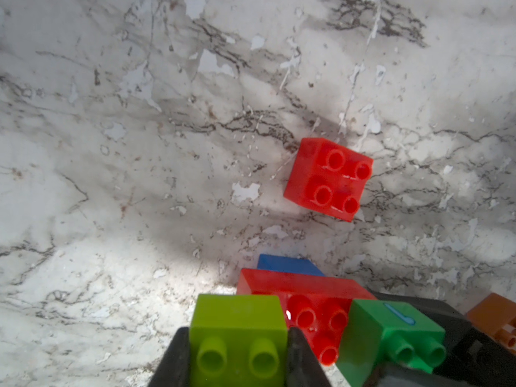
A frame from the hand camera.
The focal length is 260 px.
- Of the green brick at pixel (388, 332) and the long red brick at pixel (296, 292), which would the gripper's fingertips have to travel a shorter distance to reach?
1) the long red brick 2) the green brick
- 1)
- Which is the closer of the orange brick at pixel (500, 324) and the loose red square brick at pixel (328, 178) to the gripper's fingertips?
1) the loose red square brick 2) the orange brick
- 1)
